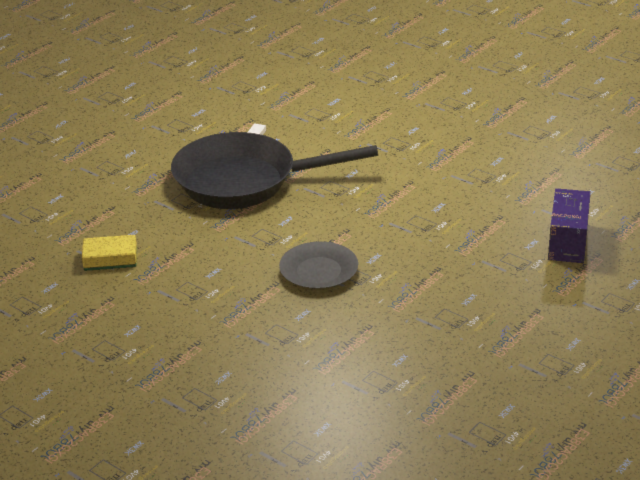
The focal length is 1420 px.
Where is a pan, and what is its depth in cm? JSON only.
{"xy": [244, 168], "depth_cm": 285.2}
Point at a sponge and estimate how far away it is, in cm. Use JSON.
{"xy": [109, 252], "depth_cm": 257.8}
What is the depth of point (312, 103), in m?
3.069
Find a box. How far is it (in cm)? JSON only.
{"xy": [569, 225], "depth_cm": 253.1}
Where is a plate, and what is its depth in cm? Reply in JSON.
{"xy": [318, 264], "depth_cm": 257.6}
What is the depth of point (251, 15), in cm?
343.0
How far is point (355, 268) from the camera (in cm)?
254.2
